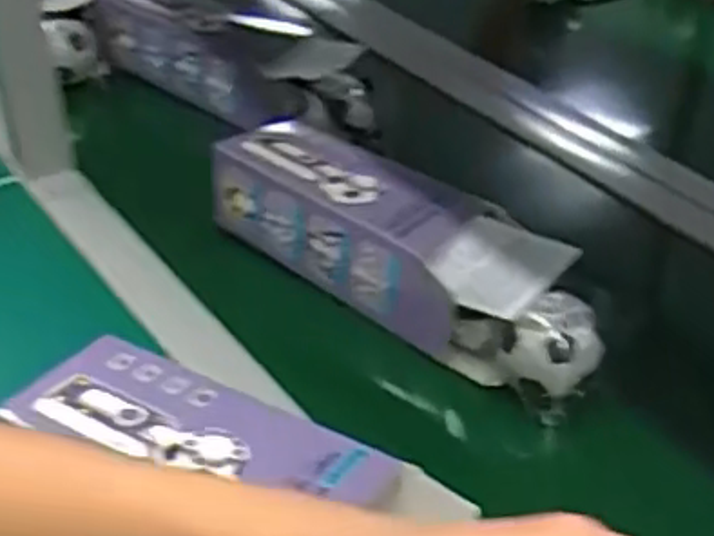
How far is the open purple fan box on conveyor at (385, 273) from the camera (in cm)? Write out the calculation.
Endpoints: (210, 157), (604, 354)
Physical size: about 30.4 cm
Size in pixels = sqrt((604 - 210)^2 + (354 - 157)^2) = 441 px
Focal length: about 1010 px
Depth = focal length * physical size / size in pixels = 1010 * 30.4 / 441 = 69.6 cm
